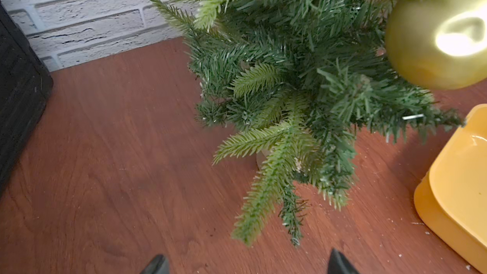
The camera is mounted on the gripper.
The left/right gap between the gripper fingers and the matte gold bauble near (453, 29) measures 9.3 cm to the right.
Moving straight along its axis, the tool tip reaches the level of the matte gold bauble near (453, 29) after 6.0 cm.
